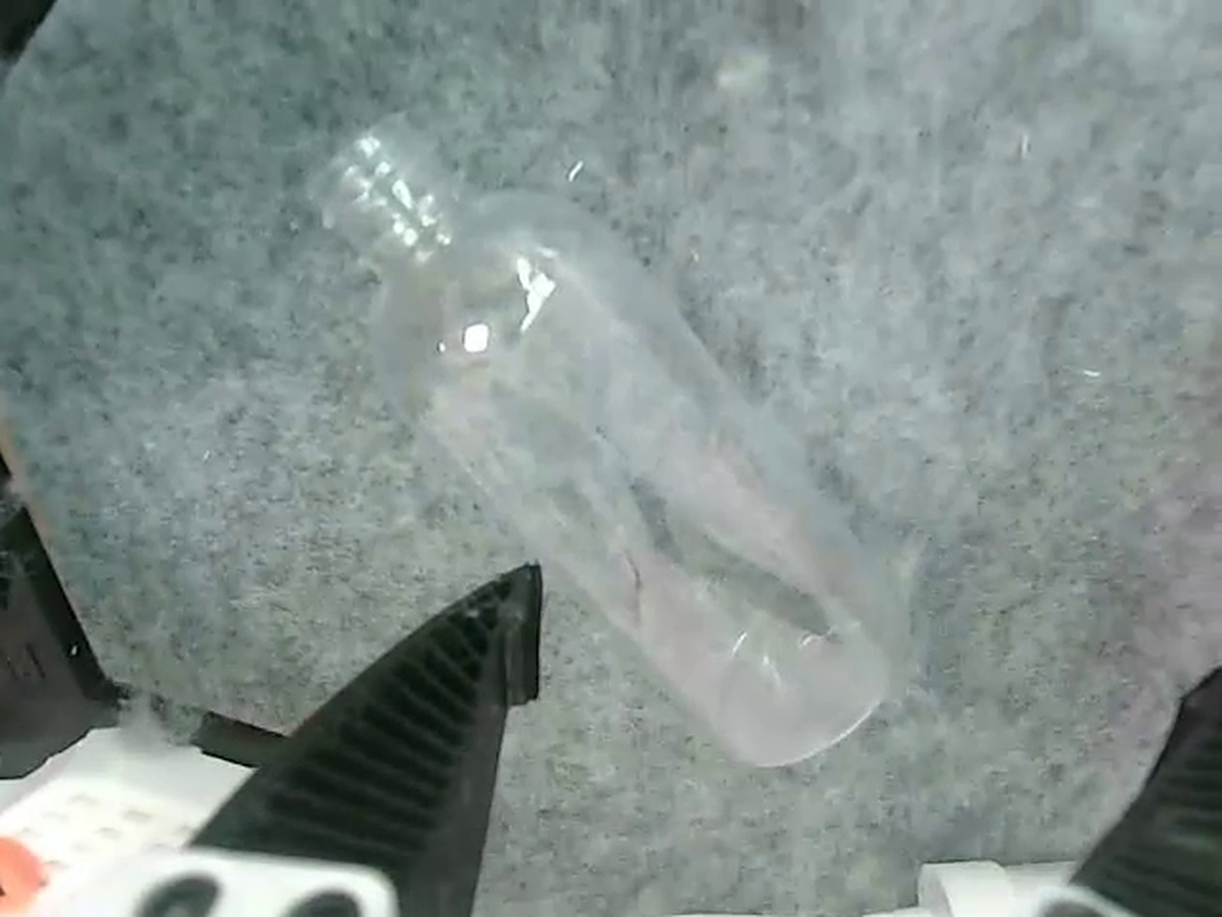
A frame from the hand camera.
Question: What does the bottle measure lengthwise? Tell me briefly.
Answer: Around 5.9 inches, longest side.

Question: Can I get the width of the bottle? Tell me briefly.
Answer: Somewhere near 2.0 inches.

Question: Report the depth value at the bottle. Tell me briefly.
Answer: About 6.0 inches.

